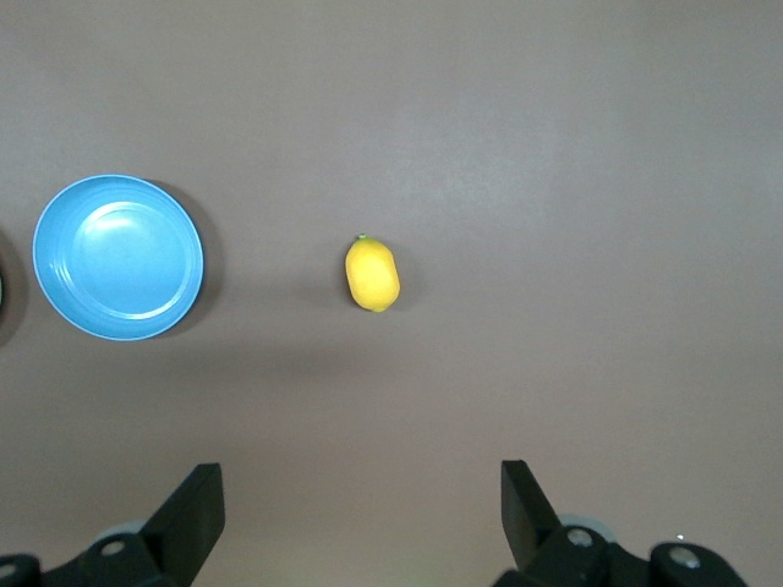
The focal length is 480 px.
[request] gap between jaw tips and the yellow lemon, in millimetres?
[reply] approx. 386 mm
